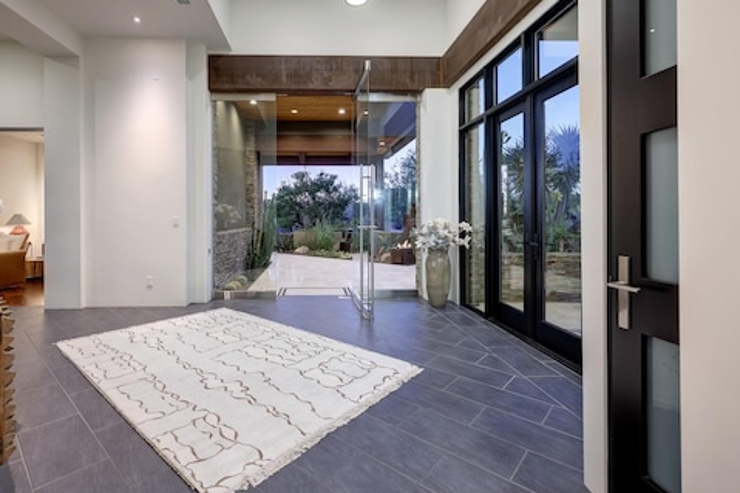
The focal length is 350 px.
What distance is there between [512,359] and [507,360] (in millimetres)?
68

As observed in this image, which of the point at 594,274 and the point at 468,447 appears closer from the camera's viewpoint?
the point at 594,274

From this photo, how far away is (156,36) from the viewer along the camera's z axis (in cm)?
405

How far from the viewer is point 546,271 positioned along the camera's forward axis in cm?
358

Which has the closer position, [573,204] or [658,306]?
[658,306]

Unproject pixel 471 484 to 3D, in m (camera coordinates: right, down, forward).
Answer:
(0.44, 1.09, 1.81)

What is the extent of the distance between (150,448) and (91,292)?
354cm

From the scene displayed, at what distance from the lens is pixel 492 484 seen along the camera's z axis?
5.97 feet

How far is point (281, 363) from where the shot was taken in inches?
115

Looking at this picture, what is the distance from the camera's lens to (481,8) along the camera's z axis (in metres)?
3.91

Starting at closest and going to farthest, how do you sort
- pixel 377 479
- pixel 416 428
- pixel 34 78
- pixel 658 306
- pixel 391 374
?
pixel 658 306 < pixel 377 479 < pixel 416 428 < pixel 391 374 < pixel 34 78

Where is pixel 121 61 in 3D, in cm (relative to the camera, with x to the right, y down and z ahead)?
(-332, -247, 403)

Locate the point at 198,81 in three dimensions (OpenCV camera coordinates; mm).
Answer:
(-2406, -2309, 4390)

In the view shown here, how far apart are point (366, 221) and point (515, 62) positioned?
7.93ft

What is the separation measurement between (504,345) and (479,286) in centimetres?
123

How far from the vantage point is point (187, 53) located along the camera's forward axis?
169 inches

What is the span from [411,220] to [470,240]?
39.7 inches

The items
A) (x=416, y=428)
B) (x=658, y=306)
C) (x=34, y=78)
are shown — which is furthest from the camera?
(x=34, y=78)

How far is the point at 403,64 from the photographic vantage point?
4.98 meters

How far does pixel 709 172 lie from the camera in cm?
122

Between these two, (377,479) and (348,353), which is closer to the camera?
(377,479)

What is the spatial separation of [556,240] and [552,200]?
37 cm

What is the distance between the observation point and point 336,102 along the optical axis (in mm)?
6740
